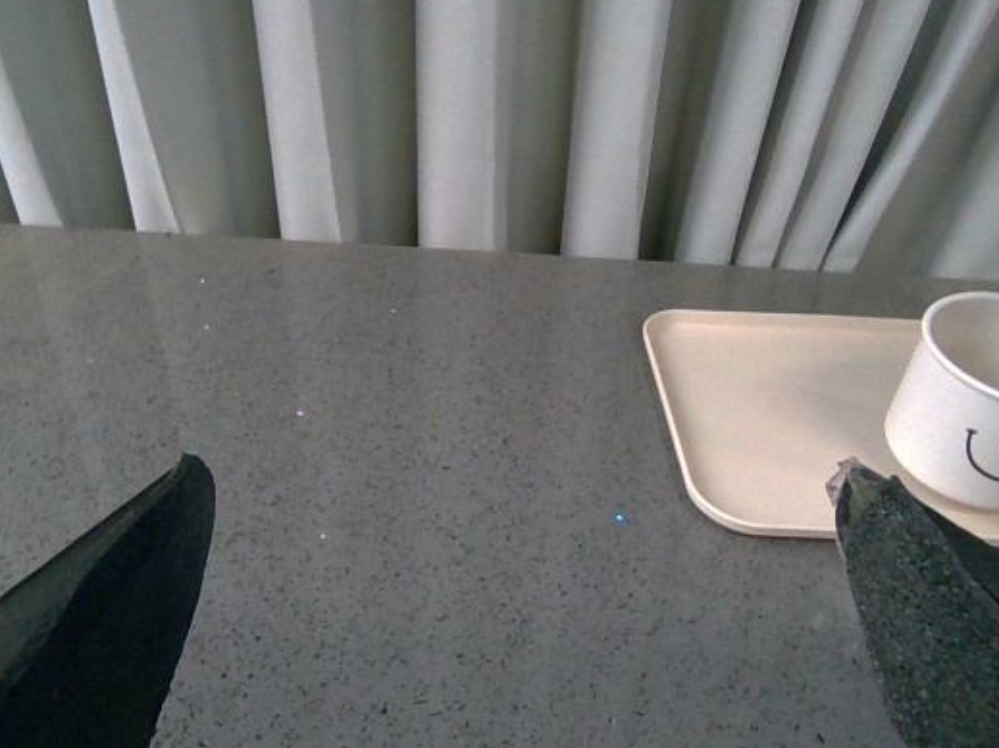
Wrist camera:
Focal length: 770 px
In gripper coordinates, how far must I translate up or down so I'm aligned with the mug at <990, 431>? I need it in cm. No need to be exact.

17 cm down

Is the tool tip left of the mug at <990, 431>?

Yes

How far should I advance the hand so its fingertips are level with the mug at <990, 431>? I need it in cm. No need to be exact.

22 cm

